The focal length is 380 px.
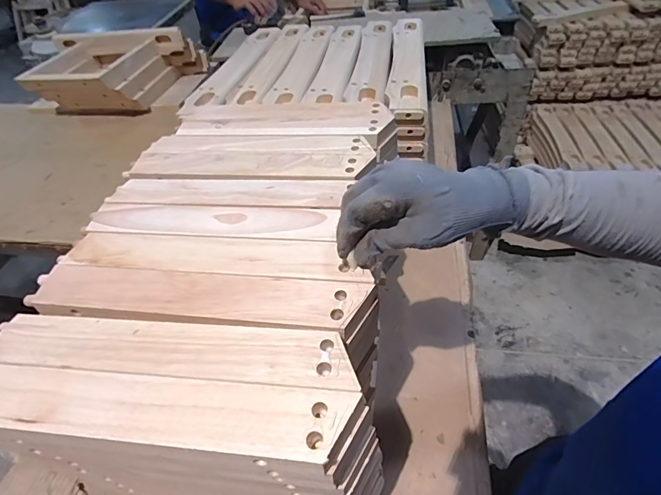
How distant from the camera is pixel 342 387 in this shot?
0.246 metres

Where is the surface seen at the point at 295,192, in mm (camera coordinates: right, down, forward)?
(-37, -58, 395)

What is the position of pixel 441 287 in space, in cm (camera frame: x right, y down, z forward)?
(18.2, 6.5, 62.2)

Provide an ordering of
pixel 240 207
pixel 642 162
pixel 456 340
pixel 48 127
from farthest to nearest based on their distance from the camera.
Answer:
1. pixel 642 162
2. pixel 48 127
3. pixel 456 340
4. pixel 240 207

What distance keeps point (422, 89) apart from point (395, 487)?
611mm

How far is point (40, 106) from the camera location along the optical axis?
1263 mm

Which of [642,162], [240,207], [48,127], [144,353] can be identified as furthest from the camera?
[642,162]

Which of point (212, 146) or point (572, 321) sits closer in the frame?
point (212, 146)

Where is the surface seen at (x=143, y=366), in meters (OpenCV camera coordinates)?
(-0.134, 0.085, 0.271)

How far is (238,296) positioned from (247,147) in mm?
226

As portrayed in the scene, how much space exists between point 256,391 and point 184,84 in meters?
1.326

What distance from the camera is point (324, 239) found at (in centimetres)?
34.5

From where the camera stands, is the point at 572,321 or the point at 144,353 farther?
the point at 572,321

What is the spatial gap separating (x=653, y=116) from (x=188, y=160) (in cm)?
186.1

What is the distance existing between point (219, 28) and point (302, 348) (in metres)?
1.677

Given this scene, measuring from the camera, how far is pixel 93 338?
11.49 inches

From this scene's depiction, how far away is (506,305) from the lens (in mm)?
1481

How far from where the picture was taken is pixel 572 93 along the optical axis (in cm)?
164.0

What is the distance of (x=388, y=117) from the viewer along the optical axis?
1.579ft

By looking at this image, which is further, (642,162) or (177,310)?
(642,162)

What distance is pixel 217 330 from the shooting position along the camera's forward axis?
0.942 feet

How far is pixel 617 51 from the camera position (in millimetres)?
1511

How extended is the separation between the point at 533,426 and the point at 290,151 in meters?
1.220
